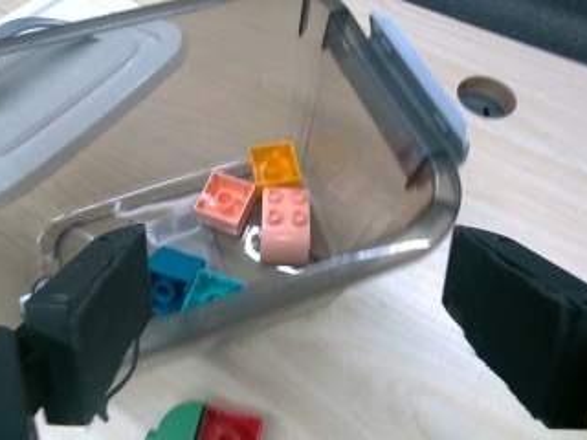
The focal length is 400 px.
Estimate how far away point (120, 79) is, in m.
0.22
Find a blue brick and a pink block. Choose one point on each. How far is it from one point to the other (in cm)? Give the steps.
Blue brick: pixel (215, 285), depth ≈ 24.7 cm
Pink block: pixel (285, 233), depth ≈ 25.9 cm
Difference in the image plane ≈ 5.4 cm
Depth difference = 25.9 - 24.7 = 1.2 cm
Distance = √(difference in the image plane² + depth difference²) = √(5.4² + 1.2²) = 5.5 cm
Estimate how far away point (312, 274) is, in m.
0.14
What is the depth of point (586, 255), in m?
0.27
